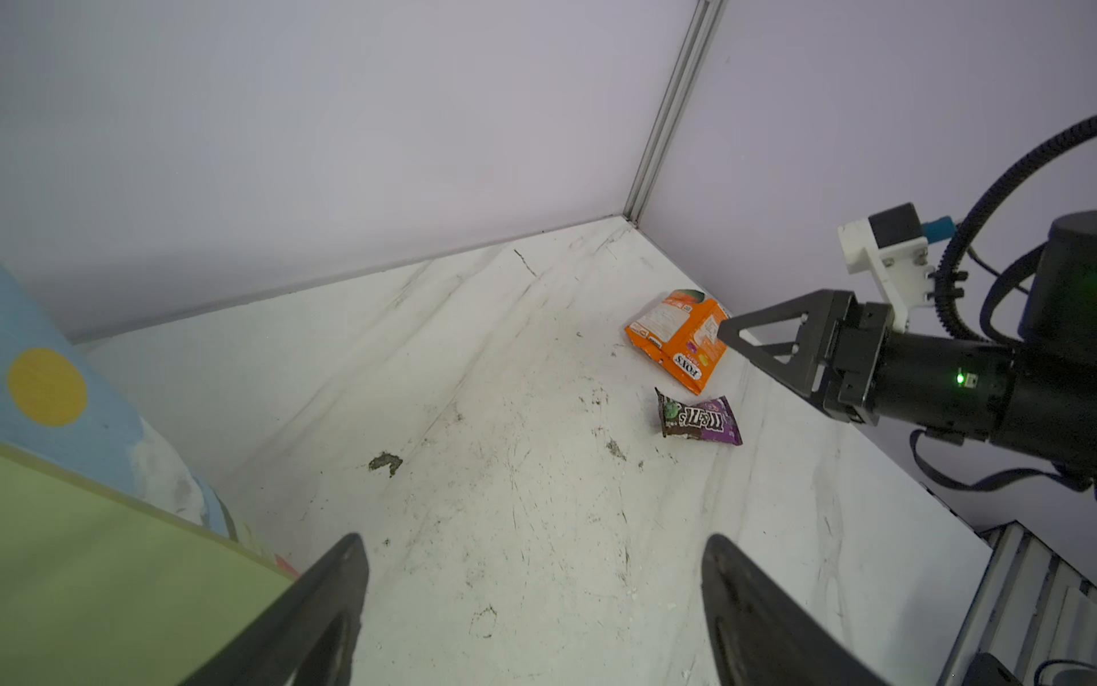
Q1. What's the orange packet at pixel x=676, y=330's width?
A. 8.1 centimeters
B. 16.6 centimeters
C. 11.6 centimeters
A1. C

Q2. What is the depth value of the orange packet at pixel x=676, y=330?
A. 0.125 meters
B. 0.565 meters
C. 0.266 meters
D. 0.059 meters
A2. B

